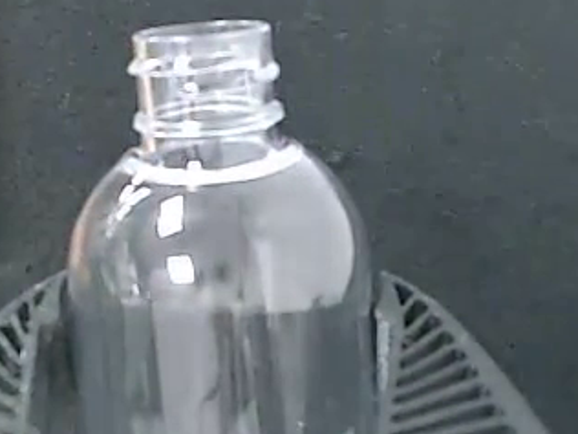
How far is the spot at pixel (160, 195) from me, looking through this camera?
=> Its depth is about 0.109 metres.
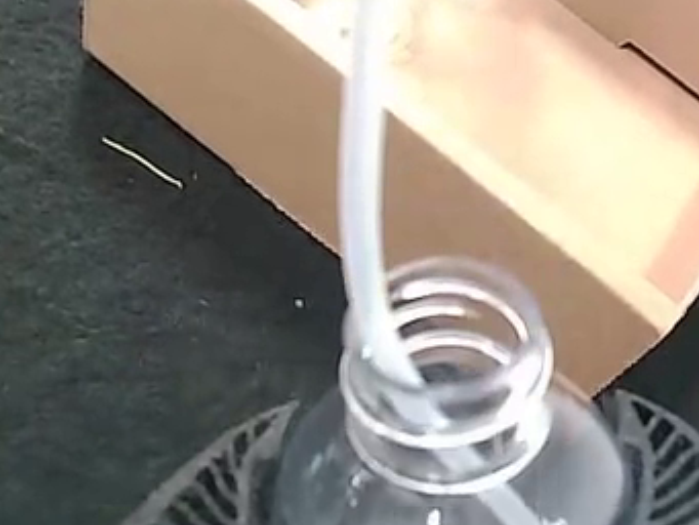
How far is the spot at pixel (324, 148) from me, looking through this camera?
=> Its depth is about 0.202 metres.
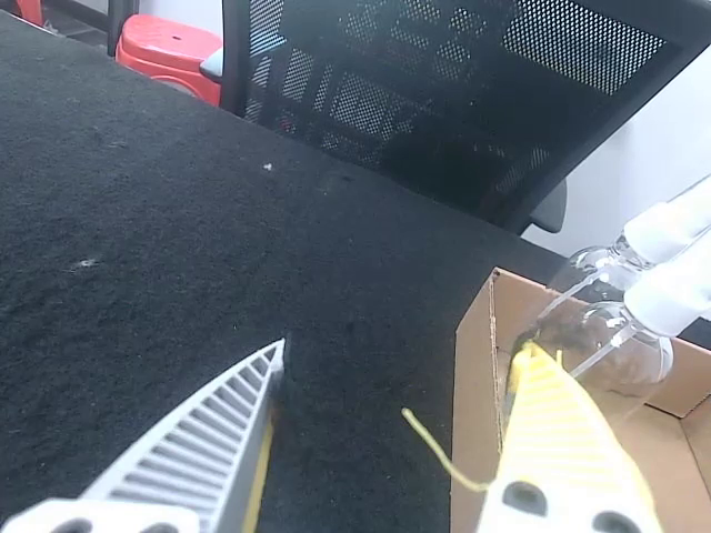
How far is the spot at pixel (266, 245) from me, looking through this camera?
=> Its depth is about 0.303 metres.
